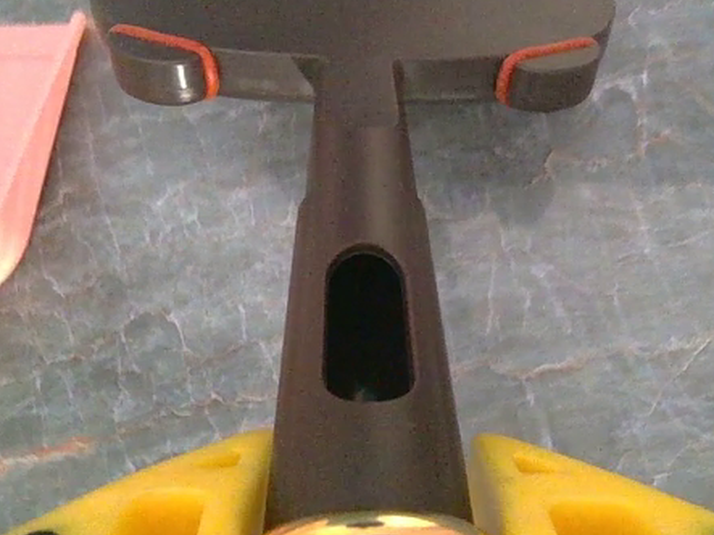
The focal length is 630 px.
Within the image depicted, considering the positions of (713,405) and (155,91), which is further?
(713,405)

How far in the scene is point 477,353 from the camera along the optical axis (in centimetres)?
20.9

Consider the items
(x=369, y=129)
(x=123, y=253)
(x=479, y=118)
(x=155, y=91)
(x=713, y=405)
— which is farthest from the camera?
(x=123, y=253)

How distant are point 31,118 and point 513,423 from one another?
0.205m

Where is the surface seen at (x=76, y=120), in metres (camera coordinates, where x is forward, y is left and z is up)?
(0.256, 0.114, 0.060)

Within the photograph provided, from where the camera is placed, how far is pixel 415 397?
0.079 m

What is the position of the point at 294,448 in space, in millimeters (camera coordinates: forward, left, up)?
(76, 7, -21)

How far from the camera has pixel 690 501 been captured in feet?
0.623

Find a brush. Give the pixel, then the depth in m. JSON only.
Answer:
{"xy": [353, 57], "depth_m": 0.142}

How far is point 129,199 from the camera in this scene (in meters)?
0.245

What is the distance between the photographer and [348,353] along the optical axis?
86mm

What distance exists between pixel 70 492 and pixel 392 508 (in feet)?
0.668

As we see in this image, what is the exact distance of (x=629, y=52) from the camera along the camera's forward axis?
213 mm

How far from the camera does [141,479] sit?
7.5 cm

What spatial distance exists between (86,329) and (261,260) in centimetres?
7.2

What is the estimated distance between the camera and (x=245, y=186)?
0.236m

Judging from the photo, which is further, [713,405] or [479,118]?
[479,118]

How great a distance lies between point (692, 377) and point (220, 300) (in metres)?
0.160
